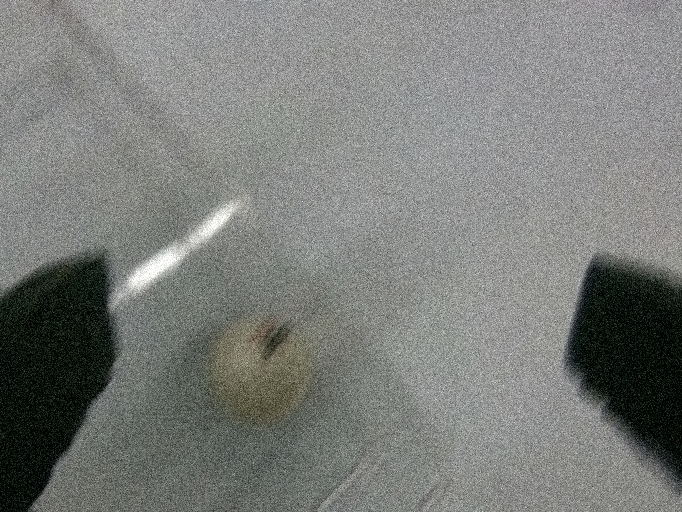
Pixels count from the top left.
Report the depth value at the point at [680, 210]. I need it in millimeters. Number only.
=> 264
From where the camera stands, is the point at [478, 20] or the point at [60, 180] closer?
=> point at [60, 180]
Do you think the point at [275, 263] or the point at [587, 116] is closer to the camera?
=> point at [275, 263]
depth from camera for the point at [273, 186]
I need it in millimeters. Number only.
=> 227
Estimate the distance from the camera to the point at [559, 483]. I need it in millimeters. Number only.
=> 209
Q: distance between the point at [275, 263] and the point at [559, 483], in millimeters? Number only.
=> 158
